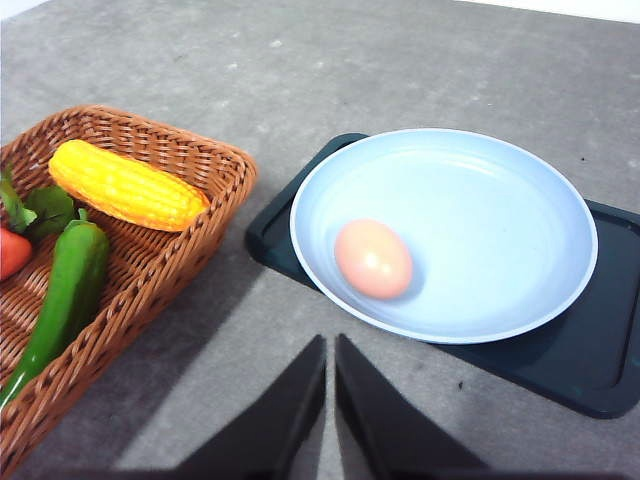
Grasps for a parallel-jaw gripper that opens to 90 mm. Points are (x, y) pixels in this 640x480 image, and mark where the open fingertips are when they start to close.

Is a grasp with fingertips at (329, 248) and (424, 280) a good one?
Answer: Yes

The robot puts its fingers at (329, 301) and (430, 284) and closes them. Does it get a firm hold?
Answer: No

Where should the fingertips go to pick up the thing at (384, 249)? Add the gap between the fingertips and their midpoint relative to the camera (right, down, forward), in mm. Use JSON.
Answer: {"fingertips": [[317, 254], [430, 289]], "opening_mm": 77, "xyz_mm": [28, 21, 292]}

